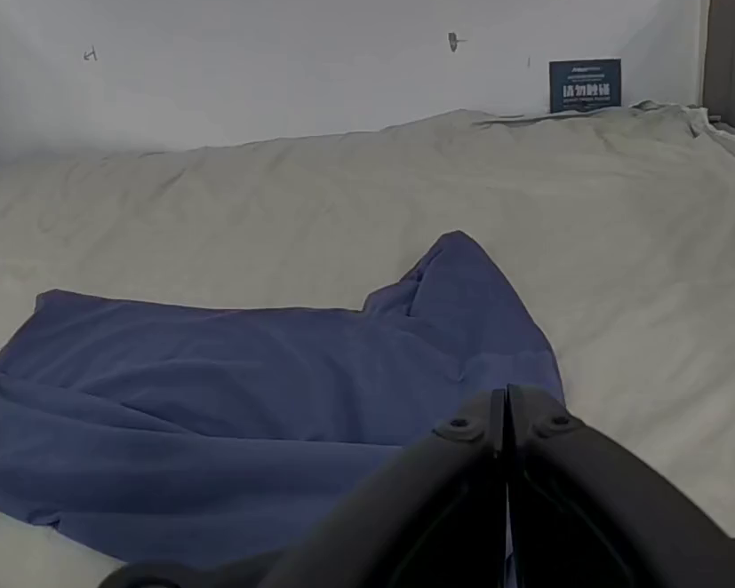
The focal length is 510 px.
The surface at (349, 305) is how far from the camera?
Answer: 55.2 centimetres.
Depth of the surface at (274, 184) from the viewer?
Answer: 88.3 centimetres.
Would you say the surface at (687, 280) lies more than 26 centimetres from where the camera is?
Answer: Yes.
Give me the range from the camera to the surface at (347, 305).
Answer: 55.3 centimetres.
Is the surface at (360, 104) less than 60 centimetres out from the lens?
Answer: No.
